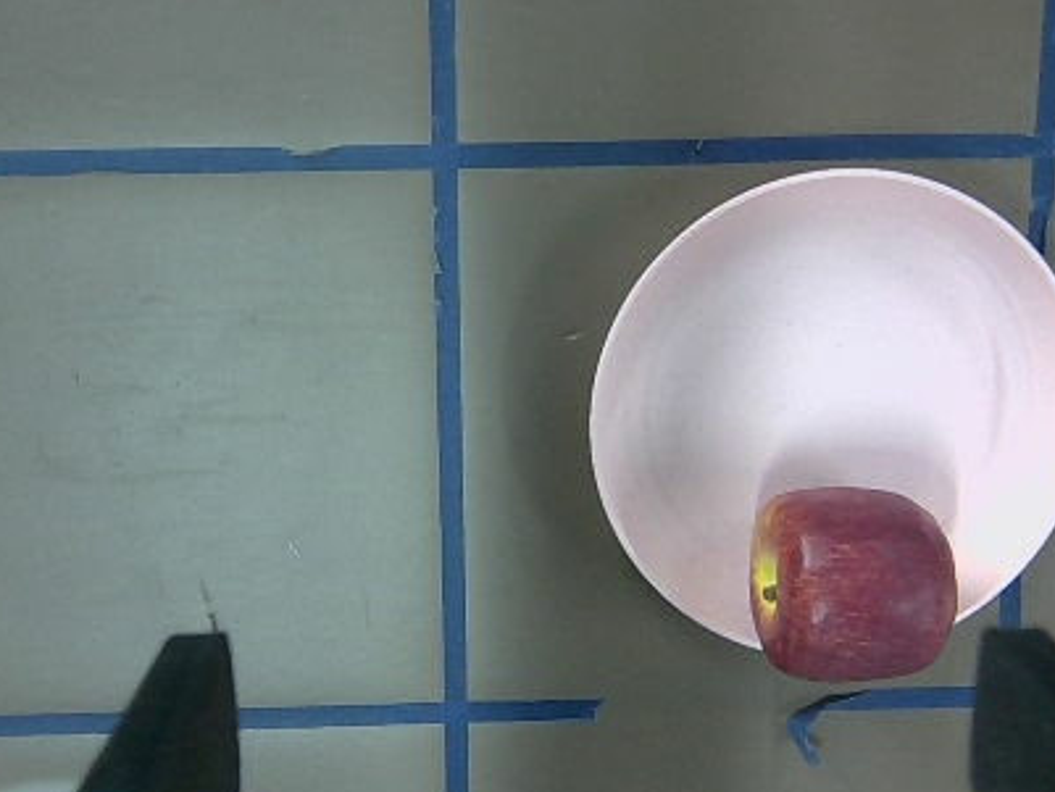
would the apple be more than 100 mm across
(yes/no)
No
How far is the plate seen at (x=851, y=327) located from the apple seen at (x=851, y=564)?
101 mm
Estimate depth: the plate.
490 mm
